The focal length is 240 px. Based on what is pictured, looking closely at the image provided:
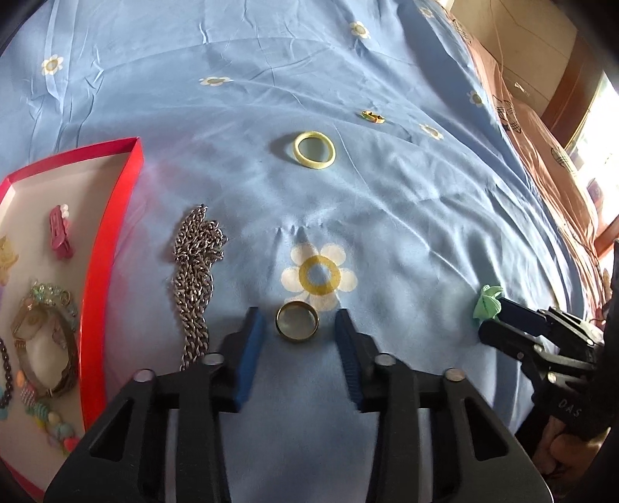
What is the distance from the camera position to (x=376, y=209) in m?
0.179

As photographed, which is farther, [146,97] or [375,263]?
[146,97]

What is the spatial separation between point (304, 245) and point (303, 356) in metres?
0.070

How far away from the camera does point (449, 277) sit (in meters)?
0.153

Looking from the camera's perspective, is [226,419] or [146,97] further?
[146,97]

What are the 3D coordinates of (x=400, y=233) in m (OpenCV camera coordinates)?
(0.077, -0.016, 0.169)

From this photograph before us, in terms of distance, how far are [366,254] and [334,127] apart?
0.449 ft

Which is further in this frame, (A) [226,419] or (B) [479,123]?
(B) [479,123]

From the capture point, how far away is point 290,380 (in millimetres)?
104

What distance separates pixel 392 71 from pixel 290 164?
41.2 centimetres

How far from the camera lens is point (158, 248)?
0.446 feet

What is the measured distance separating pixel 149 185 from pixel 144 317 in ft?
0.363

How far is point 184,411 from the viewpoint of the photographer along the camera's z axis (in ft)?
0.165

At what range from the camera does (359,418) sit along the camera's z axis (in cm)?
9.3

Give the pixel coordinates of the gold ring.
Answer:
(297,324)

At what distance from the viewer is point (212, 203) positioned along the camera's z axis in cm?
16.0

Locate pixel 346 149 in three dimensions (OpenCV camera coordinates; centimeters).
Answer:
(4.4, -9.7, 20.3)

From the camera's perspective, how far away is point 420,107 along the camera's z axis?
15.36 inches
